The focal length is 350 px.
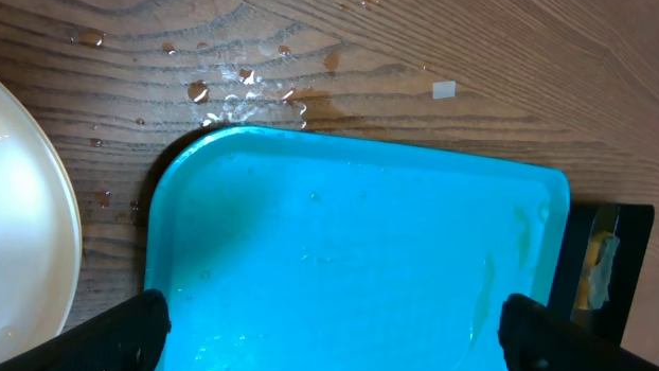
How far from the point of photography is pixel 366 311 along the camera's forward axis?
0.263 meters

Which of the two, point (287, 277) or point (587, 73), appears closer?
point (287, 277)

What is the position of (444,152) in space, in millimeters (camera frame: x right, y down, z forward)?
(88, -26, 262)

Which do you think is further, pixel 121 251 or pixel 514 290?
pixel 514 290

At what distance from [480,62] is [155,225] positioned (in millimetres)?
270

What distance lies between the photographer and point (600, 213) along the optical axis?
431 millimetres

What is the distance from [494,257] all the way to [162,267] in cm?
29.8

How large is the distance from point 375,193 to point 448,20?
143mm

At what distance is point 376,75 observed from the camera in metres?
0.233

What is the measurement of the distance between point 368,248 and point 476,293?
0.500ft

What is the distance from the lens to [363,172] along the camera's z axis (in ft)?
0.780

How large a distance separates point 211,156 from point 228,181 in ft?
0.057

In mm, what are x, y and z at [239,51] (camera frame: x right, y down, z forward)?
(-48, -72, 186)

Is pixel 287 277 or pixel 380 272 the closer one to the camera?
pixel 287 277

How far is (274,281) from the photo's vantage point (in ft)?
0.715

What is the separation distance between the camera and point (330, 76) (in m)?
0.215

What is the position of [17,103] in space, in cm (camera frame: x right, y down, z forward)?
(-11.1, -2.9, 12.3)

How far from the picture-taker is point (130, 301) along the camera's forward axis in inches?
3.27

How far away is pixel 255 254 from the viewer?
0.683 ft

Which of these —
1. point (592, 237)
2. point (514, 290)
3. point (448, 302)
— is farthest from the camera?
point (592, 237)

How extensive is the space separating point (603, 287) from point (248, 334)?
0.474 meters

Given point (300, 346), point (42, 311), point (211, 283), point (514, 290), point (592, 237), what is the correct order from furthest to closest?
point (592, 237) → point (514, 290) → point (300, 346) → point (211, 283) → point (42, 311)

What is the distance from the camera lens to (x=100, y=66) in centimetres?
15.6
